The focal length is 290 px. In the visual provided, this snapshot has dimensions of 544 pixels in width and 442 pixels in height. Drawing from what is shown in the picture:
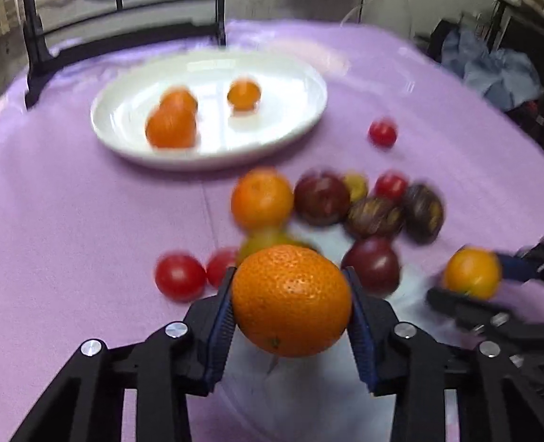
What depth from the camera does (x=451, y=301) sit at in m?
0.133

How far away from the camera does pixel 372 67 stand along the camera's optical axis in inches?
16.05

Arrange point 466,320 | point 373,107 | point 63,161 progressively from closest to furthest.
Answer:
point 466,320 → point 63,161 → point 373,107

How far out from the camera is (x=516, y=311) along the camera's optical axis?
0.532 feet

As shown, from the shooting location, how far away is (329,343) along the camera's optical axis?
95 mm

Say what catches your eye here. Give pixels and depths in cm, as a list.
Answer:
- orange (291, 298): 8.9 cm

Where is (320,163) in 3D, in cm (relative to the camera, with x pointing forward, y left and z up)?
(25.8, -4.4, 5.2)

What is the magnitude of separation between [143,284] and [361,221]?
15.2 centimetres

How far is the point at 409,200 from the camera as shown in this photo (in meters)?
0.190

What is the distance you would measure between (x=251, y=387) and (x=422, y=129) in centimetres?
32.6

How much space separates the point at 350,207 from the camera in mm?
204

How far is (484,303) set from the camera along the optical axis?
11.5 centimetres

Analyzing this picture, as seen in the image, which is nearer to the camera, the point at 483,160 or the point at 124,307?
the point at 124,307

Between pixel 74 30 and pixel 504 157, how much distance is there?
4.244 feet

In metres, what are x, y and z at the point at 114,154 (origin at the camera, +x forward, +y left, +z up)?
(0.249, 0.155, 0.062)

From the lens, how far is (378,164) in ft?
0.867

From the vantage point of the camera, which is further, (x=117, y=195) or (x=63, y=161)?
(x=63, y=161)

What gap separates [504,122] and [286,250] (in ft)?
1.659
